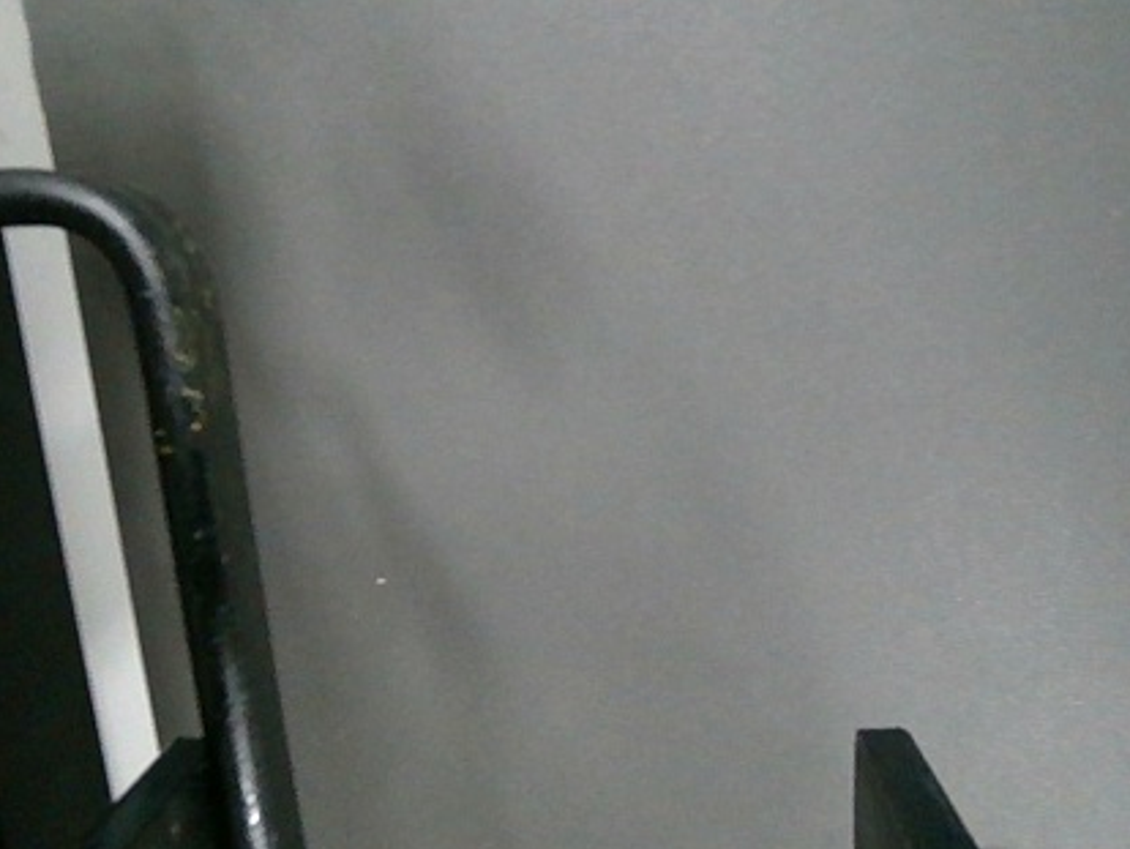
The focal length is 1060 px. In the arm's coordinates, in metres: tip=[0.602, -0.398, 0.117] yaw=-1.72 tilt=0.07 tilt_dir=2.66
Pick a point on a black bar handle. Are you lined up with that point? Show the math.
Black bar handle: at (186, 446)
Going straight down, the gripper lands at: (589, 559)
Gap right in the image ~ -0.041 m
Gap up in the image ~ 0.063 m
Image right, in the arm's axes = (cos(yaw), sin(yaw)) = (cos(-1.72), sin(-1.72)) = (-0.149, -0.989)
Image up, in the arm's axes = (-sin(yaw), cos(yaw)) = (0.989, -0.149)
Move = gap right * image right + gap up * image up = -0.041 * (-0.149, -0.989) + 0.063 * (0.989, -0.149) = (0.068, 0.031) m
Target = tip + move = (0.602, -0.398) + (0.068, 0.031) = (0.670, -0.367) m
Distance to move = sqrt(0.068**2 + 0.031**2) = 0.075 m
Lined up (within 0.02 m)? 0.075 >= 0.02, so no
